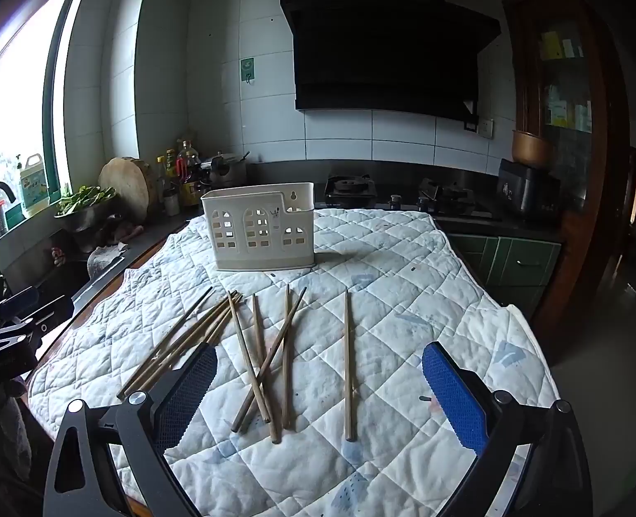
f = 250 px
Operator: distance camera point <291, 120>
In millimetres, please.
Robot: 1132
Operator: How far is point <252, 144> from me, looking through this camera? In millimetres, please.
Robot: 1201
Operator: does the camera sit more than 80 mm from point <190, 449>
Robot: yes
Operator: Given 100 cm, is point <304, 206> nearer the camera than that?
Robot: yes
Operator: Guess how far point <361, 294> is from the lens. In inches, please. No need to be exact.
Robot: 15
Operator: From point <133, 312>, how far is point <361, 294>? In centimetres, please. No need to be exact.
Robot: 39
